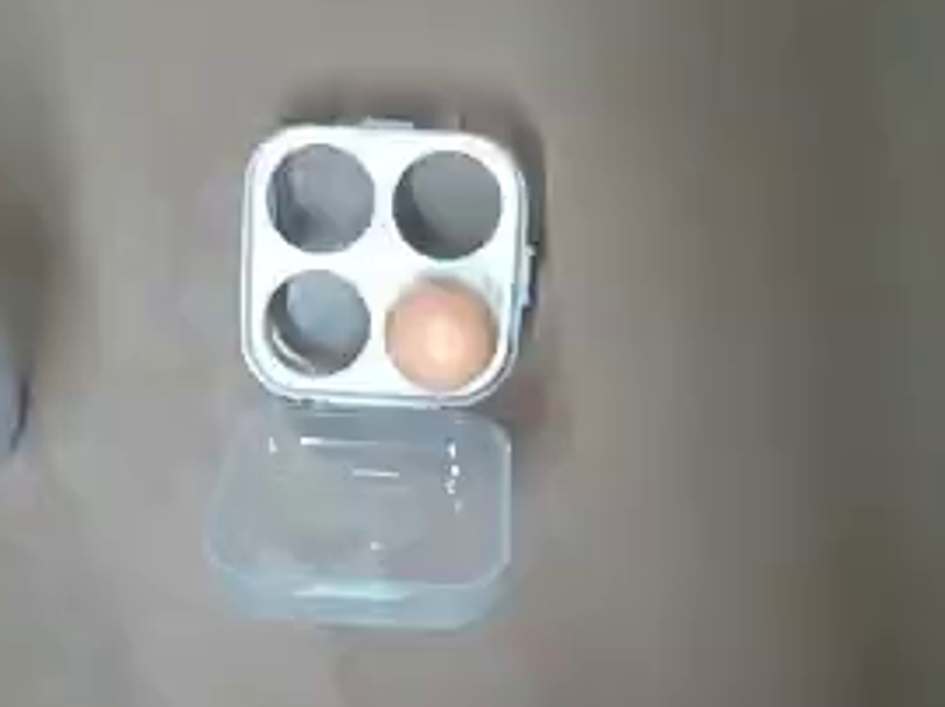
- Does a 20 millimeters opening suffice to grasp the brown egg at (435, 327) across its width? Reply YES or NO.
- NO.
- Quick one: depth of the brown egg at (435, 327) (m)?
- 0.497 meters from the camera.
